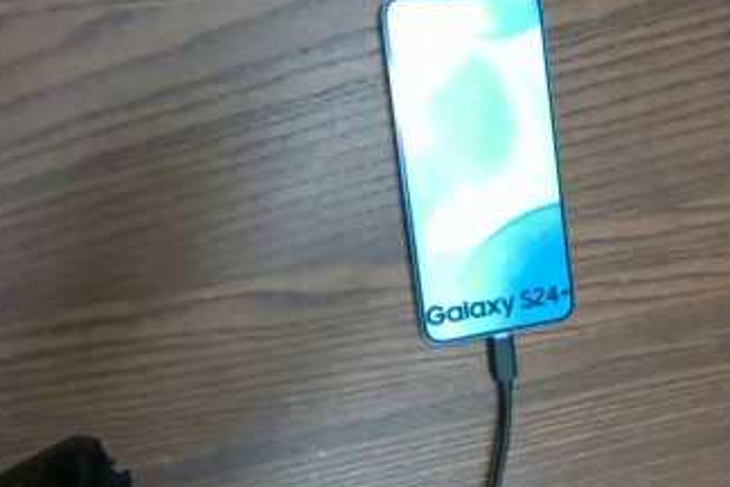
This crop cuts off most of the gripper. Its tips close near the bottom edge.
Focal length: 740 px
(1) Is the gripper going to be short of the phone at (467, 59) even after moving 40 cm in the direction it points? True or false?
Solution: false
